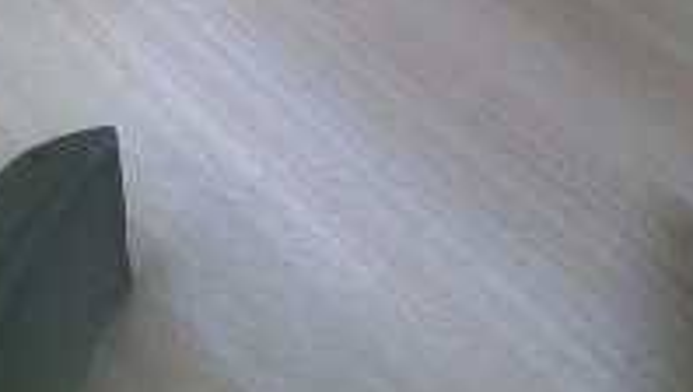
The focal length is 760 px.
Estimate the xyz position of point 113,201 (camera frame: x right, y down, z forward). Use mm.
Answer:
(-27, 0, 88)

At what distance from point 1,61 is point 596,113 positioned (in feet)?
0.308

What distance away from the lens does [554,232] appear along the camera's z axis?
107 millimetres

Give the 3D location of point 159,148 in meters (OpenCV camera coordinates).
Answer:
(-0.028, -0.007, 0.114)

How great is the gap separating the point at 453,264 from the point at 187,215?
0.038 m

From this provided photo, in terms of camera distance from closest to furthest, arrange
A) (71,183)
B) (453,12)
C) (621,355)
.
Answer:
1. (71,183)
2. (621,355)
3. (453,12)

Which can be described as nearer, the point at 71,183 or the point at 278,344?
the point at 71,183

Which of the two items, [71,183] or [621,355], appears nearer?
[71,183]

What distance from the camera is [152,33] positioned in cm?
12.2

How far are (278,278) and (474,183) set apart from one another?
1.23 inches

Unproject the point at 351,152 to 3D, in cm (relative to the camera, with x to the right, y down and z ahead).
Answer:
(0.1, -0.7, 11.3)

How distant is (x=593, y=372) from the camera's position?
0.100m

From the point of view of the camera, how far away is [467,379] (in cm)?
10.0

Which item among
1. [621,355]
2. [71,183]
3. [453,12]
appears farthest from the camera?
[453,12]

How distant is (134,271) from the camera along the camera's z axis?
106 mm

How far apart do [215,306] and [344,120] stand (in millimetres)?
33

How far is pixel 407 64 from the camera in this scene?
0.389 ft

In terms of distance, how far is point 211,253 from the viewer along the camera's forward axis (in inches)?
4.21

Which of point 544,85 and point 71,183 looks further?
point 544,85

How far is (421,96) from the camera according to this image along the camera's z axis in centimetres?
11.6

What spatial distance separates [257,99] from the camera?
4.59 inches

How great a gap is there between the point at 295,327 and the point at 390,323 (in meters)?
0.013
